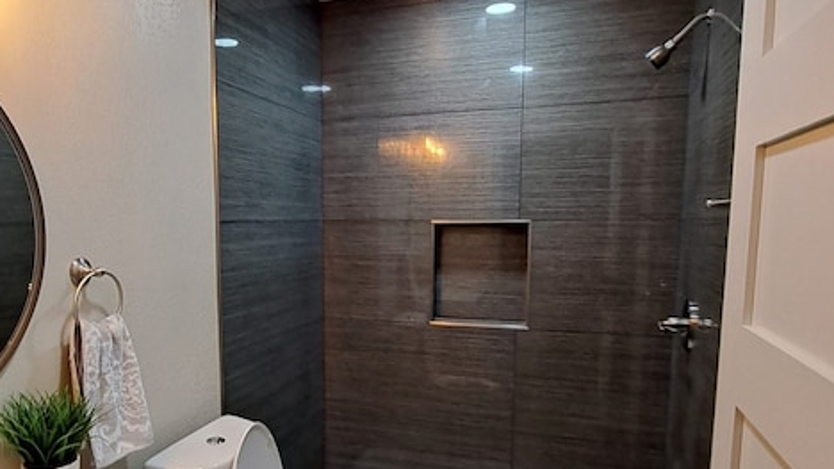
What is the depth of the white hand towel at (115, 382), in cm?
148.5
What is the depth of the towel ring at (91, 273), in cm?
147.9
